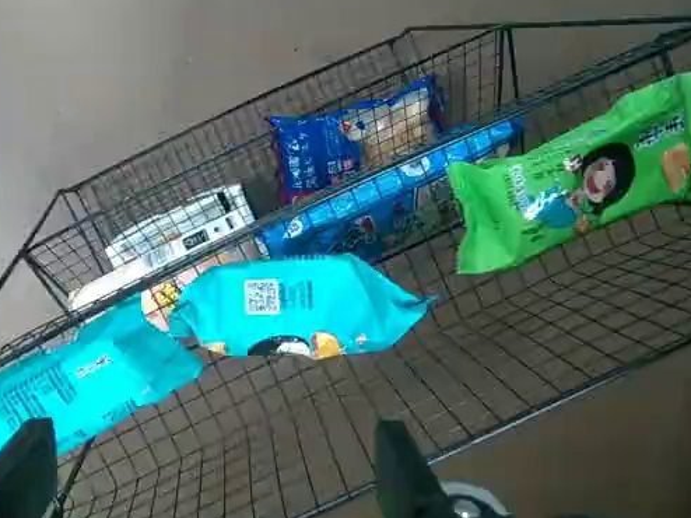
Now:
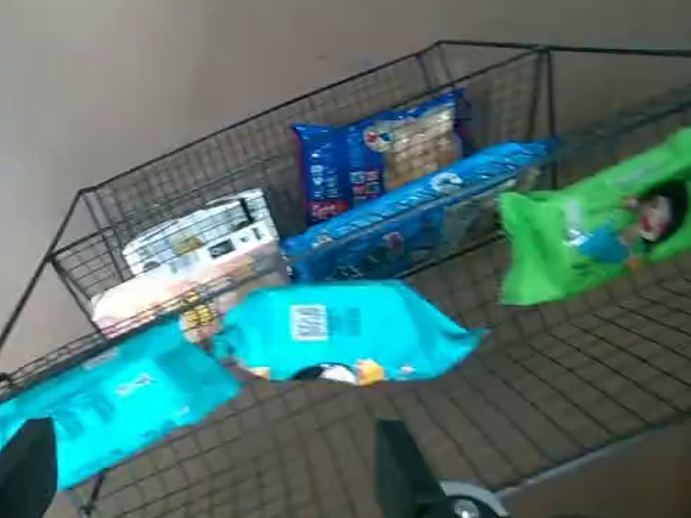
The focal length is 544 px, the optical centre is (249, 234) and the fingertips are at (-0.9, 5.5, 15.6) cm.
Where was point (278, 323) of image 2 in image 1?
[231, 298]
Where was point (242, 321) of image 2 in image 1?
[196, 297]
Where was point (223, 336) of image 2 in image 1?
[177, 314]
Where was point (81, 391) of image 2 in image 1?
[42, 374]
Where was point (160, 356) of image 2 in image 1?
[120, 337]
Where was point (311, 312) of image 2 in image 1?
[264, 287]
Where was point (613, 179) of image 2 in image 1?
[559, 144]
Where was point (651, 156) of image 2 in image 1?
[597, 120]
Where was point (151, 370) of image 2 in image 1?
[110, 350]
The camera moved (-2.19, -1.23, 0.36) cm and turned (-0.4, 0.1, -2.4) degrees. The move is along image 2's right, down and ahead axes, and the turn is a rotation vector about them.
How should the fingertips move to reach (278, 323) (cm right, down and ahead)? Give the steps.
In image 1: (231, 298)
Lens distortion: small
Corrected for the turn = (231, 298) rotated by (0.4, -0.1, 2.4) degrees = (227, 293)
Disparity in x = 227 − 278 = -51 px
Pixels from centre = 227 − 249 = -22 px
Depth = (focal length × move right − pixels from centre × move ahead) / disparity = (544 × (-2.19) − (-22) × 0.36) / (-51) = (-1191.36 − (-7.92)) / (-51) = -1183.44 / (-51) = 23.2 cm
Right of the camera = (x − centre x) × depth / focal length = (278 − 249) × 23.2 / 544 = 1.2 cm
Down from the camera = (y − centre y) × depth / focal length = (323 − 234) × 23.2 / 544 = 3.8 cm
Offset = (right, down, depth) − fingertips = (1.2, 3.8, 23.2) − (-0.9, 5.5, 15.6) = (2.1, -1.7, 7.6) cm
Between the fingers? no
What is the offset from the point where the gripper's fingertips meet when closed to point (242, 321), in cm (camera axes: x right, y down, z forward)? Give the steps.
In image 1: (196, 297)
Lens distortion: small
Corrected for the turn = (196, 297) rotated by (0.4, -0.1, 2.4) degrees = (193, 291)
Disparity in x = 193 − 242 = -49 px
Pixels from centre = 193 − 249 = -56 px
Depth = (focal length × move right − pixels from centre × move ahead) / disparity = (544 × (-2.19) − (-56) × 0.36) / (-49) = (-1191.36 − (-20.16)) / (-49) = -1171.2 / (-49) = 23.9 cm
Right of the camera = (x − centre x) × depth / focal length = (242 − 249) × 23.9 / 544 = -0.3 cm
Down from the camera = (y − centre y) × depth / focal length = (321 − 234) × 23.9 / 544 = 3.8 cm
Offset = (right, down, depth) − fingertips = (-0.3, 3.8, 23.9) − (-0.9, 5.5, 15.6) = (0.6, -1.7, 8.3) cm
Between the fingers? no
